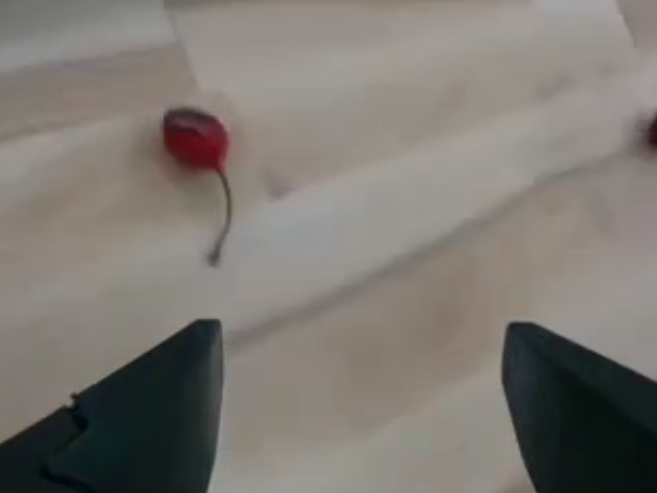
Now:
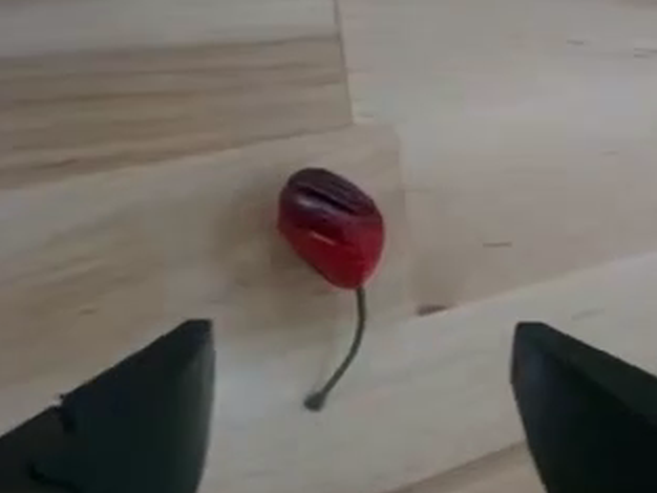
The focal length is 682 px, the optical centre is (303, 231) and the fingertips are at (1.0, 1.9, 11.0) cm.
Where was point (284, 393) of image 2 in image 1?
[189, 252]
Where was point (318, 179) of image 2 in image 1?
[184, 111]
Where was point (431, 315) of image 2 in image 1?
[279, 200]
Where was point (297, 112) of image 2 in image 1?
[160, 87]
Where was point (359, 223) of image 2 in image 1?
[216, 129]
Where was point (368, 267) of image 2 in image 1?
[224, 154]
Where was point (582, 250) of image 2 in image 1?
[373, 151]
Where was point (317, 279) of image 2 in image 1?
[194, 178]
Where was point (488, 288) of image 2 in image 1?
[315, 179]
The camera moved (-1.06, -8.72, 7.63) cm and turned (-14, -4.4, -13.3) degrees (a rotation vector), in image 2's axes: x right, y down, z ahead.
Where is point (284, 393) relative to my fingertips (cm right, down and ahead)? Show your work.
In image 1: (189, 252)
Lens distortion: small
With the camera's turn undone = (189, 252) rotated by (14, 4.4, 13.3) degrees = (258, 64)
Shift in y = 64 - 393 = -329 px
Pixels from centre = 64 - 231 = -167 px
Depth = (focal length * move down - pixels from centre * move ahead) / shift = (682 * (-8.72) - (-167) * 7.63) / (-329) = (-5947.04 - (-1274.21)) / (-329) = -4672.83 / (-329) = 14.2 cm
Right of the camera = (x - centre x) * depth / focal length = (284 - 303) * 14.2 / 682 = -0.4 cm
Down from the camera = (y - centre y) * depth / focal length = (393 - 231) * 14.2 / 682 = 3.4 cm
Offset = (right, down, depth) - fingertips = (-0.4, 3.4, 14.2) - (1.0, 1.9, 11.0) = (-1.4, 1.5, 3.2) cm
Between the fingers? no
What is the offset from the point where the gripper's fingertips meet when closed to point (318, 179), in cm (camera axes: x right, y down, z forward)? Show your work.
In image 1: (184, 111)
Lens distortion: small
With the camera's turn undone = (184, 111) rotated by (14, 4.4, 13.3) degrees = (283, -90)
Shift in y = -90 - 179 = -269 px
Pixels from centre = -90 - 231 = -321 px
Depth = (focal length * move down - pixels from centre * move ahead) / shift = (682 * (-8.72) - (-321) * 7.63) / (-269) = (-5947.04 - (-2449.23)) / (-269) = -3497.81 / (-269) = 13.0 cm
Right of the camera = (x - centre x) * depth / focal length = (318 - 303) * 13.0 / 682 = 0.3 cm
Down from the camera = (y - centre y) * depth / focal length = (179 - 231) * 13.0 / 682 = -1.0 cm
Offset = (right, down, depth) - fingertips = (0.3, -1.0, 13.0) - (1.0, 1.9, 11.0) = (-0.7, -2.9, 2.0) cm
Between the fingers? no
